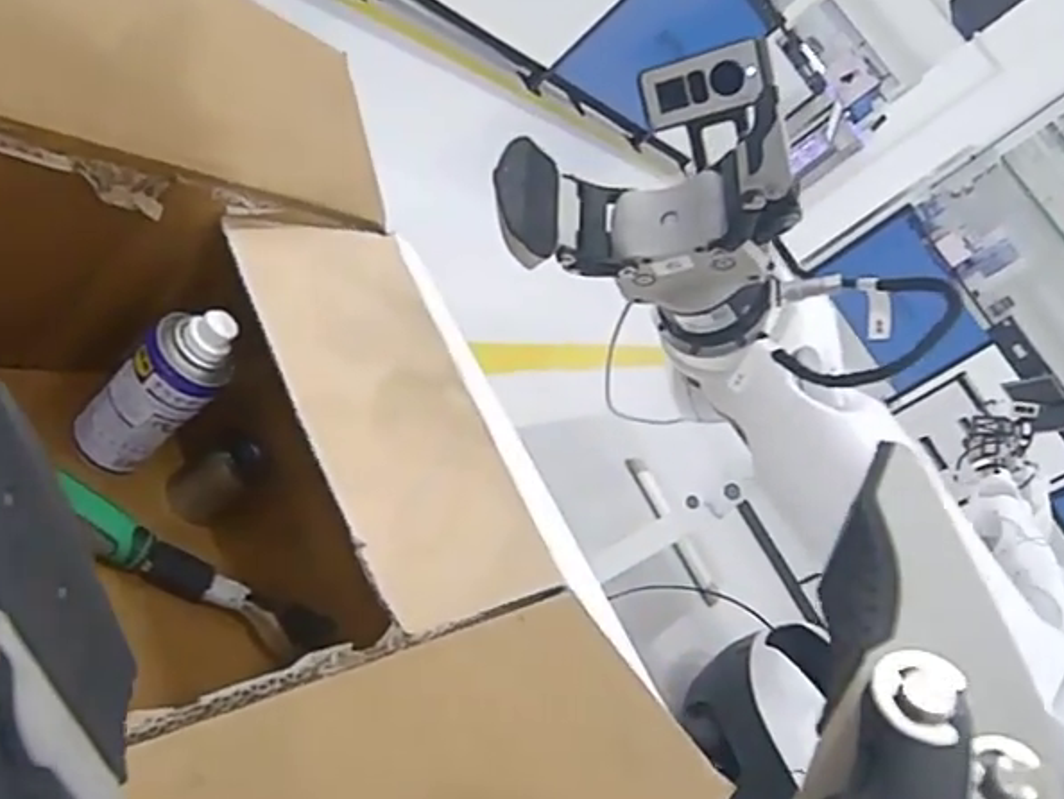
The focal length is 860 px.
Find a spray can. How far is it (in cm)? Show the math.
Position in the image: (169, 378)
Opposite edges: (126, 359), (193, 416)
Span in the image = sqrt((193 - 126)^2 + (416 - 359)^2) = 88 px
Real span ≈ 4.2 cm
Distance from the camera = focal length * real span / span in the image = 860 * 4.2 / 88 = 41.0 cm
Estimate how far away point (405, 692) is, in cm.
30.9
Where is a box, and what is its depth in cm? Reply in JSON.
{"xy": [9, 135], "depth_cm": 32.6}
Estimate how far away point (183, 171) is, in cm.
39.0
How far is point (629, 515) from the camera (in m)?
2.532
